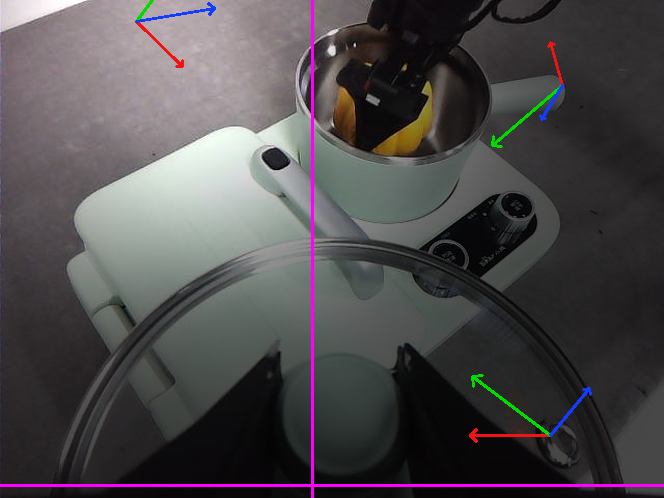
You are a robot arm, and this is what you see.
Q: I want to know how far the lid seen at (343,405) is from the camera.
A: Seen from the camera, the lid seen at (343,405) lies at a depth of 4.0 in.
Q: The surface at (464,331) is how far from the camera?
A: The z-distance from the camera to the surface at (464,331) is 16.2 in.
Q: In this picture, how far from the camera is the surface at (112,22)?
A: The estimated depth of the surface at (112,22) from the camera is 23.9 in.
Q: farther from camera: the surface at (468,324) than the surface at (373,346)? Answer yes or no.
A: yes
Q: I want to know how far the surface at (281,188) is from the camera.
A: The distance from the camera to the surface at (281,188) is 13.6 in.
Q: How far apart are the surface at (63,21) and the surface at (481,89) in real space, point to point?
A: The direct distance between the surface at (63,21) and the surface at (481,89) works out to 21.3 in.
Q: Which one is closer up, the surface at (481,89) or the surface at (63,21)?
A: In this photo, of the surface at (481,89) and the surface at (63,21), the one closer to the camera is the surface at (481,89).
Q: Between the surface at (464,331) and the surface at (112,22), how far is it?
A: As the crow flies, the surface at (112,22) to the surface at (464,331) is 22.7 in.
